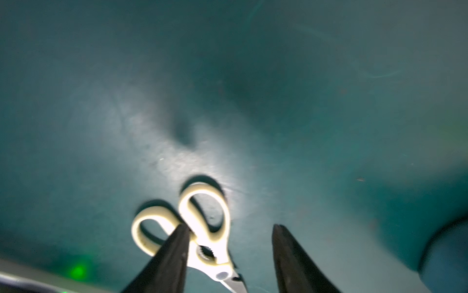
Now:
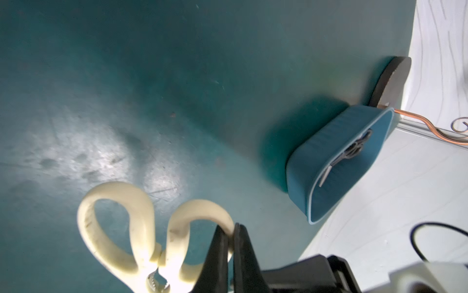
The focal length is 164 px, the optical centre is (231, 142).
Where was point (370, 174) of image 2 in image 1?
out of view
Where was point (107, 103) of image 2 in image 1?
[326, 166]
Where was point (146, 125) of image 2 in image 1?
[339, 184]
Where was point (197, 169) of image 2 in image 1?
[352, 226]
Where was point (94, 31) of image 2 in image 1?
[346, 117]
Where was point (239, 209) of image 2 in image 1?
[366, 273]
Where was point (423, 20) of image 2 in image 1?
out of view
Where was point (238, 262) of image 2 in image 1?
on the gripper
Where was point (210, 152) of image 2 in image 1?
[370, 214]
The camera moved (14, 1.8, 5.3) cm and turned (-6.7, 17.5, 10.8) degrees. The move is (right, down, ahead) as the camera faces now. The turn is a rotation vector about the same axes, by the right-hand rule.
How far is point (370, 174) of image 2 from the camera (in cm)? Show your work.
Same point in image 1: out of view, so can't triangulate
Depth by eye ≈ 64.7 cm
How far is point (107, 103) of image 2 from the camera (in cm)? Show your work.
Same point in image 1: (326, 166)
Lens distortion: small
Corrected for the turn = (326, 166) rotated by (6.7, -17.5, -10.8) degrees = (268, 133)
Shift in x = 268 − 107 = 161 px
Pixels from centre = 268 − 231 = 37 px
Depth = (focal length × move right − pixels from centre × move ahead) / shift = (164 × 14 − 37 × 5.3) / 161 = (2296 − 196.1) / 161 = 2099.9 / 161 = 13.0 cm
